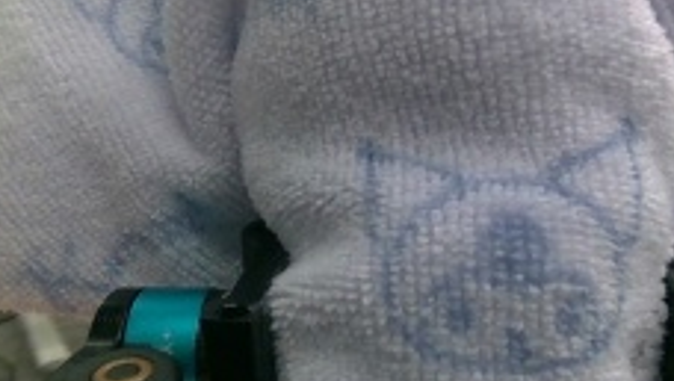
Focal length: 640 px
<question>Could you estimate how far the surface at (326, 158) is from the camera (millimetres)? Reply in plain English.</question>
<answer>The camera sees the surface at (326, 158) at a depth of 79 mm.</answer>
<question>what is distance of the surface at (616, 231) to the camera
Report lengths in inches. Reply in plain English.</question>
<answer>Looking through the camera, the surface at (616, 231) is about 2.8 in away.</answer>
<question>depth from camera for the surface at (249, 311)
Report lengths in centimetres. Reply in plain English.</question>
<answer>Along the camera's viewing axis, the surface at (249, 311) is 7.6 cm out.</answer>
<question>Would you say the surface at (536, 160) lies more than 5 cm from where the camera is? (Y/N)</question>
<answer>Y.</answer>
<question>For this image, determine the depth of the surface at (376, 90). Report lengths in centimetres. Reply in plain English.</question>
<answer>The camera is separated from the surface at (376, 90) by 7.7 cm.</answer>
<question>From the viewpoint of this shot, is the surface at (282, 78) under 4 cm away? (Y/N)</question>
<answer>N.</answer>
